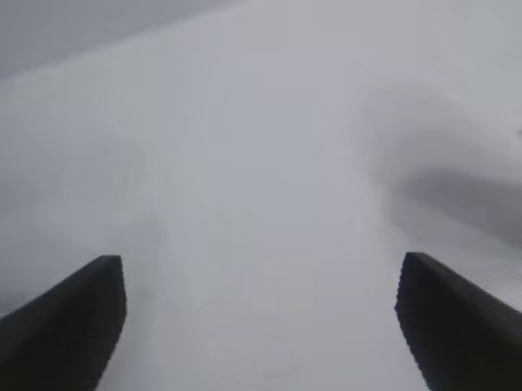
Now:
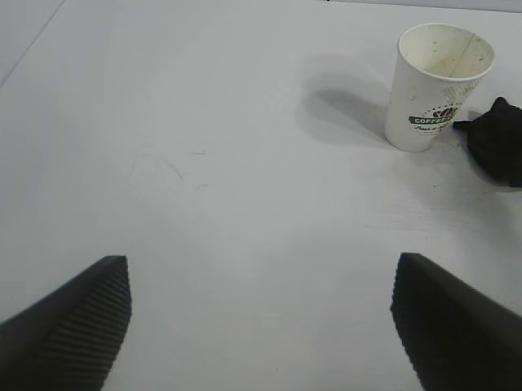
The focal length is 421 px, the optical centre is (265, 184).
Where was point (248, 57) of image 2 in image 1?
[309, 164]
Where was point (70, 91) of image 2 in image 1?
hidden
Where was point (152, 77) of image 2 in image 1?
[196, 236]
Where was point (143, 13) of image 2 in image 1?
[149, 123]
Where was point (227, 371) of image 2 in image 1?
out of view
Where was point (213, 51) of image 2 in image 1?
[259, 166]
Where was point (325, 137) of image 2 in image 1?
hidden
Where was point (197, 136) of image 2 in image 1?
[287, 328]
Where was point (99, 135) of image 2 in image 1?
[161, 359]
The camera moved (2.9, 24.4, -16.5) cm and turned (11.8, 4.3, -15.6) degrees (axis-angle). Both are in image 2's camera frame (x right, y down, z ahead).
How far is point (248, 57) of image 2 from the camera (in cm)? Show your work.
In image 1: (309, 164)
Lens distortion: small
Without the rotation = (309, 164) rotated by (-11.8, -4.3, 15.6) degrees = (270, 259)
Parallax in y = 259 - 57 = 202 px
Pixels from centre = 259 - 184 = 75 px
Depth = (focal length * move down - pixels from centre * move ahead) / parallax = (421 * 24.4 - 75 * (-16.5)) / 202 = (10272.4 - (-1237.5)) / 202 = 11509.9 / 202 = 57.0 cm
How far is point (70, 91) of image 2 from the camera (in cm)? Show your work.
In image 1: hidden, so can't triangulate
Depth by eye ≈ 52.8 cm
